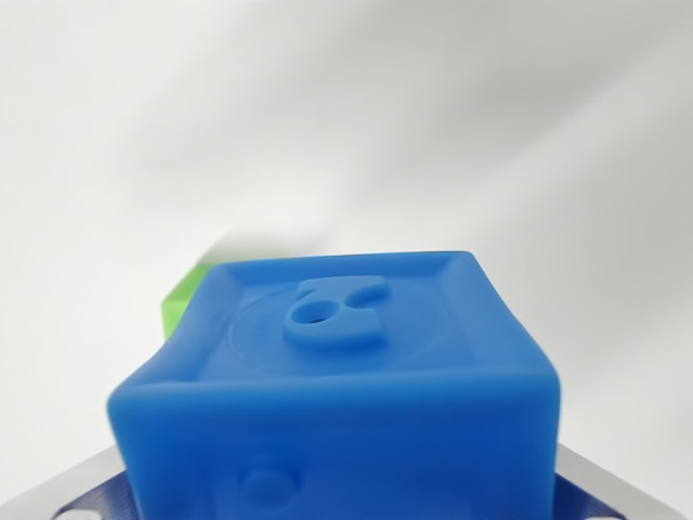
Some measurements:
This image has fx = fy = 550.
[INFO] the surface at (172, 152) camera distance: 277 millimeters.
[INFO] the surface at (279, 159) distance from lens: 277 millimeters.
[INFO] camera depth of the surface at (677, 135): 270 millimeters.
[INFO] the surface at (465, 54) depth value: 260 millimeters.
